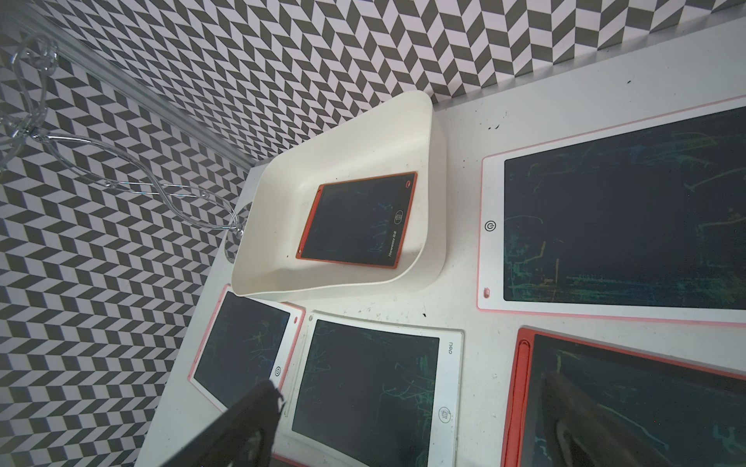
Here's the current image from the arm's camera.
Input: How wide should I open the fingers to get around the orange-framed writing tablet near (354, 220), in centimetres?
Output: That'd be about 14.4cm.
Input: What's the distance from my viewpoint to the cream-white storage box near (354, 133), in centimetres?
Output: It's 43.2cm away.
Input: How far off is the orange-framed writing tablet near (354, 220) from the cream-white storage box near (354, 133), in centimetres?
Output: roughly 13.4cm
